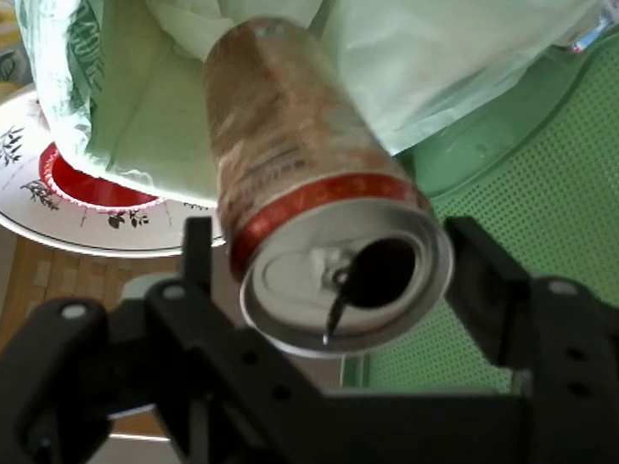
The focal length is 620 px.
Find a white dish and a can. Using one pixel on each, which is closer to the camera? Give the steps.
White dish: pixel (8, 138), depth ≈ 62.2 cm
Can: pixel (340, 245), depth ≈ 15.8 cm
Comparison: 15.8 < 62.2
Closer to the camera: can
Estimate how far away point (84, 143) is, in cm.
34.0
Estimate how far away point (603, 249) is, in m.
0.252
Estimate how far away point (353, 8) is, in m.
0.339
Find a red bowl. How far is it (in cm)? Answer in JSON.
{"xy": [91, 192], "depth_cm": 66.7}
